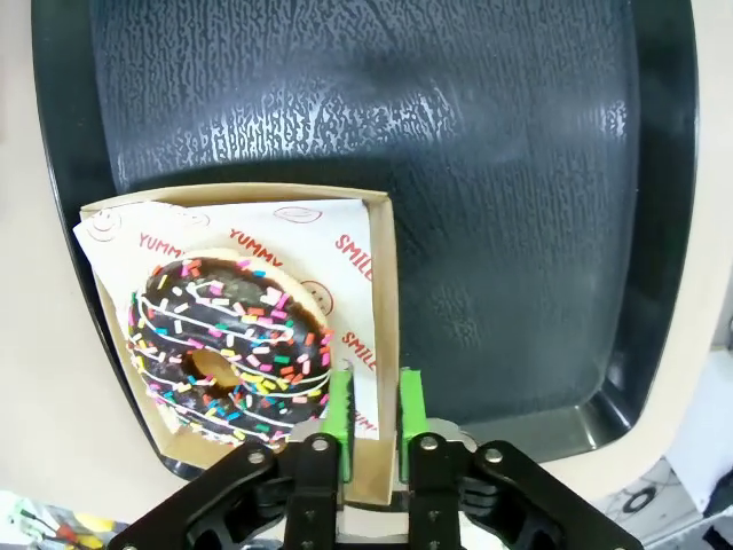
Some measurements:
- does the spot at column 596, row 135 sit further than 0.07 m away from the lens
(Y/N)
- Y.
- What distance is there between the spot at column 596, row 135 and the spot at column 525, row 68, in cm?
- Approximately 4.6 cm.
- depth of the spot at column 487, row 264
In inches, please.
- Approximately 7.4 in.
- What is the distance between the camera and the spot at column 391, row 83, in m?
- Approximately 0.153 m.
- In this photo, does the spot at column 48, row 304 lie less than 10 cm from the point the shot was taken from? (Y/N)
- N.
